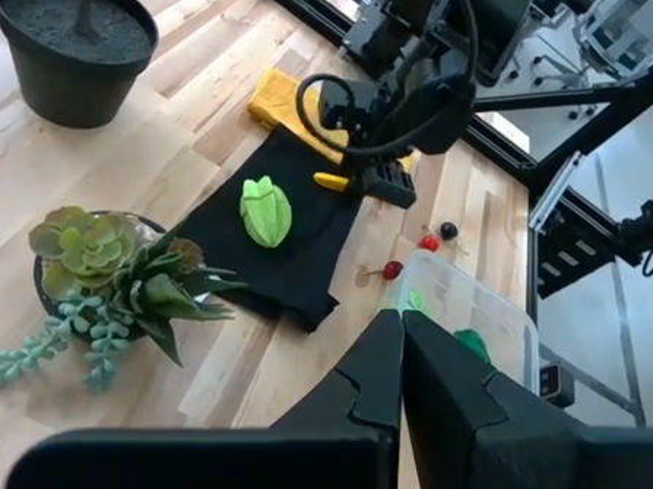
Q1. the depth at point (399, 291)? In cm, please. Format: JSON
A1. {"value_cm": 46.1}

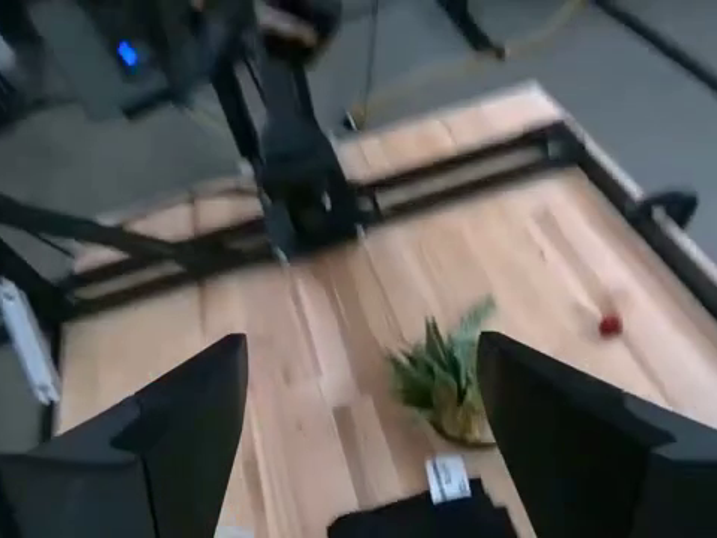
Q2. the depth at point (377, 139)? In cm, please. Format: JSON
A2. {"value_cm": 74.9}

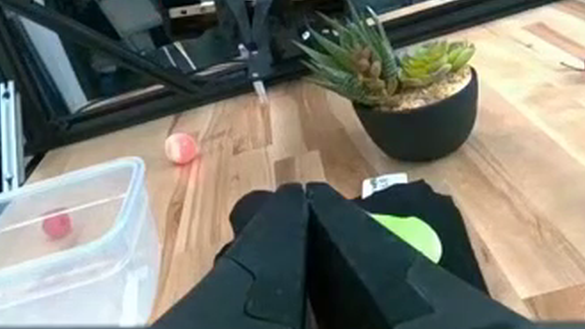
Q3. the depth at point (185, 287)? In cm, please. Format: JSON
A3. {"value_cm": 41.9}

